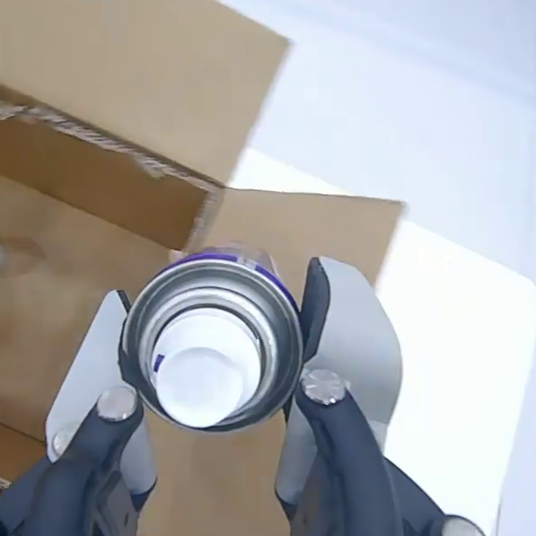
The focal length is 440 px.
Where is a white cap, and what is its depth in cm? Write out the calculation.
Pixel: (207, 358)
Edges: (162, 408), (245, 324)
Span in pixels = √((245 - 162)² + (408 - 324)²) = 118 px
Physical span ≈ 2.3 cm
Depth = focal length · physical span / span in pixels = 440 · 2.3 / 118 = 8.6 cm
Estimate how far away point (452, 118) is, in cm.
132.7
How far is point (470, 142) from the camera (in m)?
1.313
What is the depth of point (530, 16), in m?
1.486
